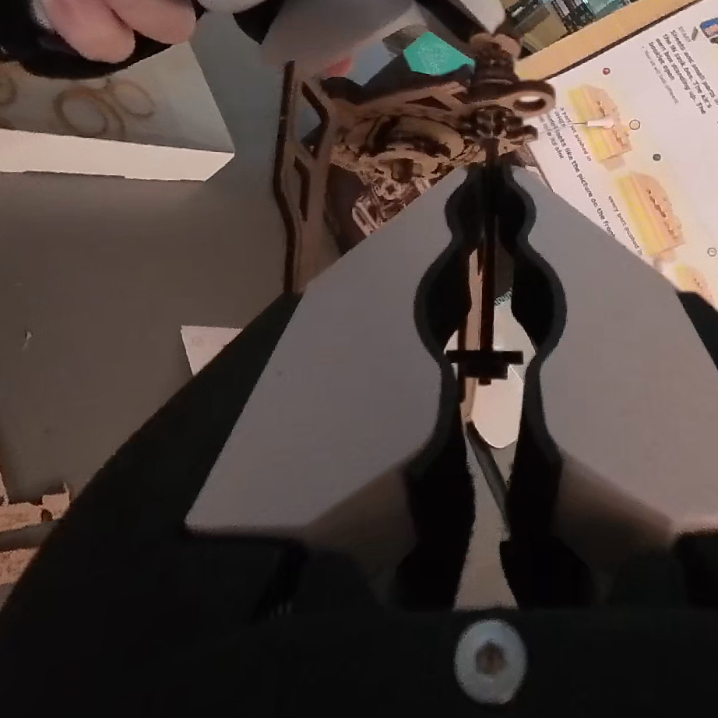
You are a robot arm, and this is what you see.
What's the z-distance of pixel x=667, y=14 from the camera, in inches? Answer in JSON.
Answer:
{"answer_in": 17.0}
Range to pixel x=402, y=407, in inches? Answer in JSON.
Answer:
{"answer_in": 3.2}
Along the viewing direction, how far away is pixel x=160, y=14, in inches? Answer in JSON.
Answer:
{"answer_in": 7.5}
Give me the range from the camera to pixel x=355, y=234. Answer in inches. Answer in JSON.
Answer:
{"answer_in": 19.3}
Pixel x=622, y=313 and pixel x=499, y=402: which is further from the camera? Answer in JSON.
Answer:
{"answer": "pixel x=499, y=402"}
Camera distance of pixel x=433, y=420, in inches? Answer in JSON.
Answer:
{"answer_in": 3.1}
